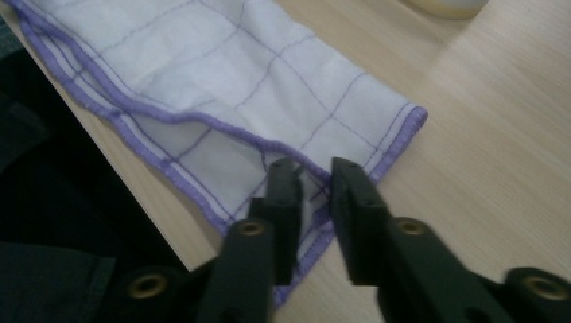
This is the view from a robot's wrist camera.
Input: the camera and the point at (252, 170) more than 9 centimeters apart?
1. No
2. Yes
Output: 2.
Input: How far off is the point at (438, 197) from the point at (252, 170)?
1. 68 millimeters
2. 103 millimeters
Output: 2.
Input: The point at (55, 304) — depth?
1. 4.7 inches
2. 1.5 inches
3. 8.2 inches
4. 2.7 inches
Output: 3.
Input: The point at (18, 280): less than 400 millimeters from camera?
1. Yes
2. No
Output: 1.
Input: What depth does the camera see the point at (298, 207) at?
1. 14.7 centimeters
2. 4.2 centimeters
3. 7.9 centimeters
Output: 3.
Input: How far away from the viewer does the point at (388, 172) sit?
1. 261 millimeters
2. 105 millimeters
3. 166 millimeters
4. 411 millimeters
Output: 3.
